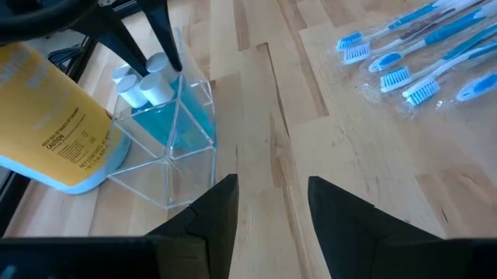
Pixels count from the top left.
Question: Should someone who says the white cap at (128,91) appears right of the gripper in the wrist camera view be corrected?
Answer: yes

Question: Rotating the image by a half turn, which half holds the white cap at (128,91), right or left?
Answer: right

